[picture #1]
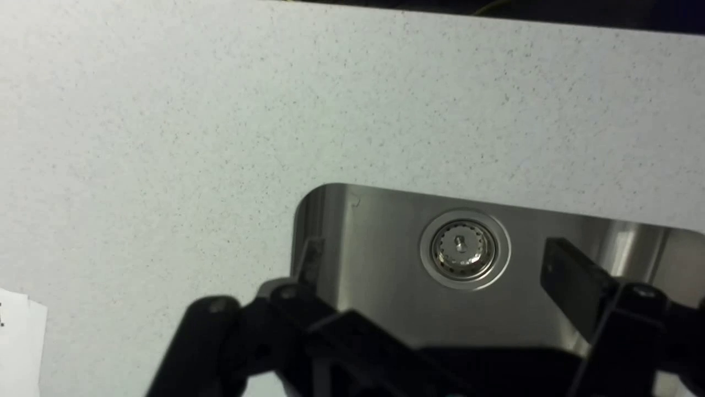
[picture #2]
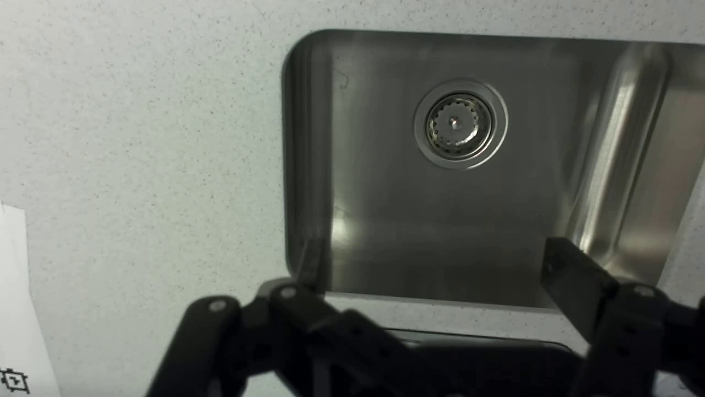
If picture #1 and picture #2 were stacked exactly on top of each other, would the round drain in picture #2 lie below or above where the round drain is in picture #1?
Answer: above
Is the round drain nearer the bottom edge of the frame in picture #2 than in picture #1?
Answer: no
